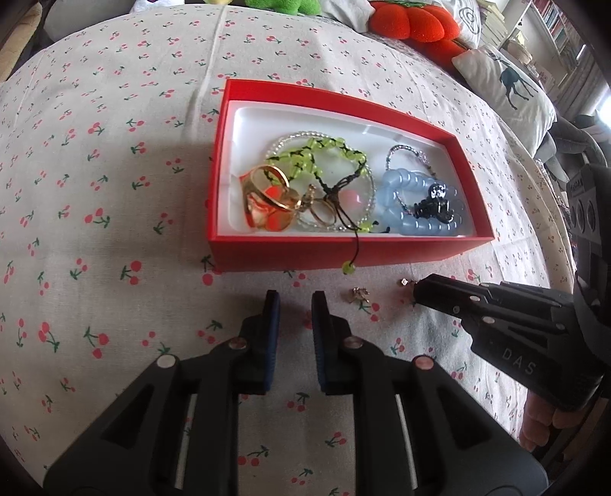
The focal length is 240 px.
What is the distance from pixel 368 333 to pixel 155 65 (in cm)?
30.3

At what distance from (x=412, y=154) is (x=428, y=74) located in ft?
1.161

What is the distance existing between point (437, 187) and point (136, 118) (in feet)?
0.719

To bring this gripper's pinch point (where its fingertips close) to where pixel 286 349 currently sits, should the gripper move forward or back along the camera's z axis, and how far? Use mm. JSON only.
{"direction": "back", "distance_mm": 18}

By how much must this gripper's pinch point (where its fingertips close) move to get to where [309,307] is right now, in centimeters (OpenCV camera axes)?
(0.8, 0.2, -0.4)

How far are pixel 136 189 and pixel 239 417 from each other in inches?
5.46

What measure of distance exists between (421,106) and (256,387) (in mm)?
376

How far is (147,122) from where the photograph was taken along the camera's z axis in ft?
0.439

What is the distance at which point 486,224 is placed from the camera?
128 mm

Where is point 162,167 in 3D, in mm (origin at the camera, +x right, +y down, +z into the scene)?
(-83, -46, 126)

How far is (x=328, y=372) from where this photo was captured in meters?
0.068

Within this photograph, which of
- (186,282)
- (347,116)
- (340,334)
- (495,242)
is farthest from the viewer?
(495,242)

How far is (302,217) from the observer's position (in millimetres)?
105

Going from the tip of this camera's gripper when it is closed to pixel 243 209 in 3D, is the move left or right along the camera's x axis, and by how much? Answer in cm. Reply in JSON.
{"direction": "left", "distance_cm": 2.1}

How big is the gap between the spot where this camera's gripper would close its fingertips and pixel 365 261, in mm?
46

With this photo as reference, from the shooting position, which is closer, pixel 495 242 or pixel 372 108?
pixel 372 108

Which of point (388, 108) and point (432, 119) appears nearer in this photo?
point (388, 108)

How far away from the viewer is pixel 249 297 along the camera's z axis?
11.9 centimetres

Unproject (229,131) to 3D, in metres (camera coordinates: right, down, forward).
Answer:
(-0.032, -0.054, 0.104)

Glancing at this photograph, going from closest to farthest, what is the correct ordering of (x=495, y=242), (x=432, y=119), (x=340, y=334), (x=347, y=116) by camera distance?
1. (x=340, y=334)
2. (x=347, y=116)
3. (x=495, y=242)
4. (x=432, y=119)

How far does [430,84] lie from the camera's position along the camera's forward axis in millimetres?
304

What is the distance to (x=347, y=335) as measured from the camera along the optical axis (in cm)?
8.5

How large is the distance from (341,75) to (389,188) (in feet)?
0.618

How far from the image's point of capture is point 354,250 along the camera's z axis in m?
0.102

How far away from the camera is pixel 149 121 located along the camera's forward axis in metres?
0.135

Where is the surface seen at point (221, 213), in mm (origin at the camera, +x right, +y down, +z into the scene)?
(-29, -11, 89)

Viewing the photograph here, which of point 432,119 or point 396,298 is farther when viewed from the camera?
point 432,119
